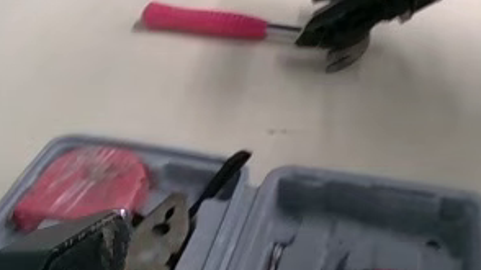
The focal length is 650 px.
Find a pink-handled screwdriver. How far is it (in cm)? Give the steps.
Position in the image: (161, 17)
Opposite edges: (142, 14), (297, 34)
Span in the image = sqrt((297 - 142)**2 + (34 - 14)**2) = 156 px
True span ~ 11.9 cm
Distance from the camera = focal length * true span / span in the image = 650 * 11.9 / 156 = 49.6 cm
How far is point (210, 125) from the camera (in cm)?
39.1
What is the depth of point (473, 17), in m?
0.49
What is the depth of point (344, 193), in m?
0.33
